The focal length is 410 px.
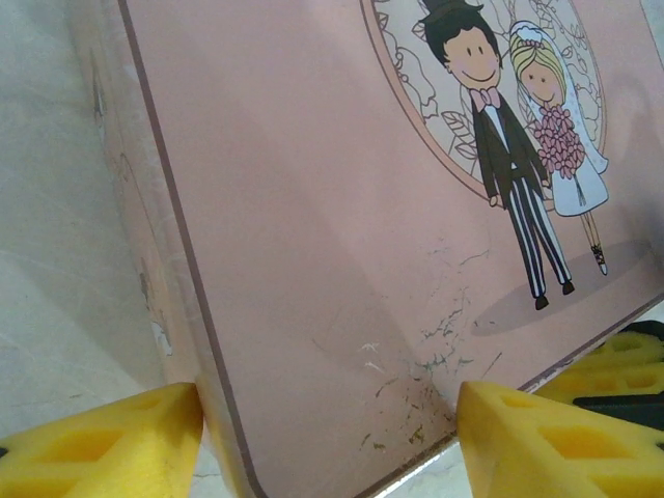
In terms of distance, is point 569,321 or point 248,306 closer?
point 248,306

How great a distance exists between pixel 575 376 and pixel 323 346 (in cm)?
12.5

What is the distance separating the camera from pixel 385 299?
0.301 feet

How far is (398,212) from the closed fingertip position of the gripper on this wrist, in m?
0.05

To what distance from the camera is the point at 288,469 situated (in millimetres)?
74

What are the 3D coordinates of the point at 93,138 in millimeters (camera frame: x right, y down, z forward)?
(-84, -40, 146)

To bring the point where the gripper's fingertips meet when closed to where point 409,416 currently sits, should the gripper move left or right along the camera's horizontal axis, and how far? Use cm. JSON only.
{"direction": "right", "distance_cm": 1.7}

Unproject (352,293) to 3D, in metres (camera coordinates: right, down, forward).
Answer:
(0.006, 0.009, 0.088)

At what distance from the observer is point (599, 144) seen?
153 millimetres

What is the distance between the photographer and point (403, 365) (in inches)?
3.56

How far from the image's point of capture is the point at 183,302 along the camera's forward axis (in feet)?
0.24

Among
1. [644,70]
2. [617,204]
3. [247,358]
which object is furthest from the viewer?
[644,70]

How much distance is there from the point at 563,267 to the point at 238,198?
0.10 meters

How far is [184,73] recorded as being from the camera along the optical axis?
0.263ft

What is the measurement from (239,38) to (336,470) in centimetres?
9.1

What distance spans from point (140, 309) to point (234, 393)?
85mm

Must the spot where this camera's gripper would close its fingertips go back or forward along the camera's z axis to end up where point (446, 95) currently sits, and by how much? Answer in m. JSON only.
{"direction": "forward", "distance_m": 0.022}

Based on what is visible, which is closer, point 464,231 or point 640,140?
point 464,231

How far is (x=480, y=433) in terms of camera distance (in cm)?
8.1

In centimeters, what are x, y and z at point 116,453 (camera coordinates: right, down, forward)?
(-3.2, 3.1, 6.2)

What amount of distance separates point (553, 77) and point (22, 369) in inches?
7.96

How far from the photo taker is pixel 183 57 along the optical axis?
8.1cm

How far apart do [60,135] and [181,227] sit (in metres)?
0.10

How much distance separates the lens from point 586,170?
0.474ft

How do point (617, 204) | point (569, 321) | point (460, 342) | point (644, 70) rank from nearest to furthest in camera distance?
1. point (460, 342)
2. point (569, 321)
3. point (617, 204)
4. point (644, 70)

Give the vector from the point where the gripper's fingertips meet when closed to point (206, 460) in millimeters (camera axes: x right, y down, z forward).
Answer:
(-43, 39, 51)
